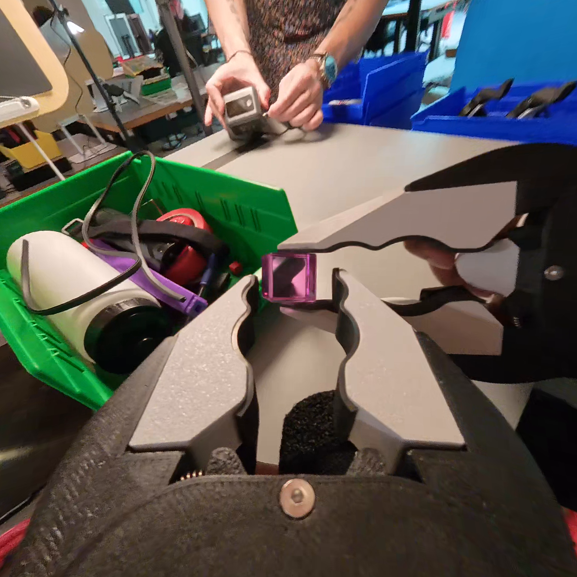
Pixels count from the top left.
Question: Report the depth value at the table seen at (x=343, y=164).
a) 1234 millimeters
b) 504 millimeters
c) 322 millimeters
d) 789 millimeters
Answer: b

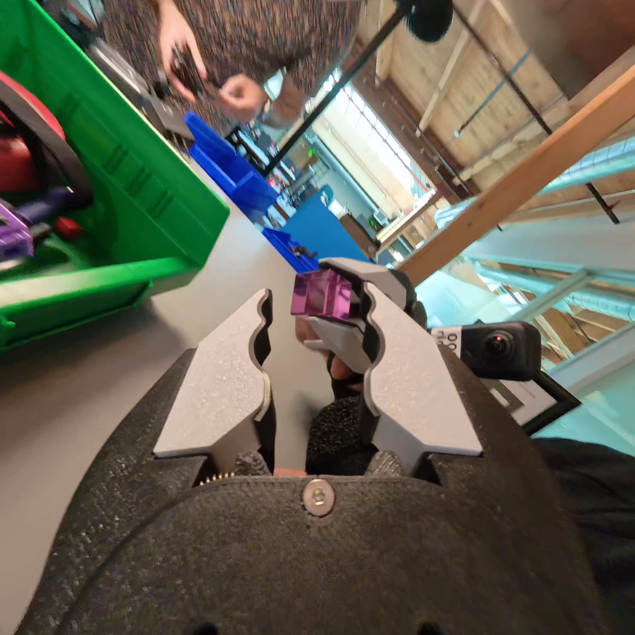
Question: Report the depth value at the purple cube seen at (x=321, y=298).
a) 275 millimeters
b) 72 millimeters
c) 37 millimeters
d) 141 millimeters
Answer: d

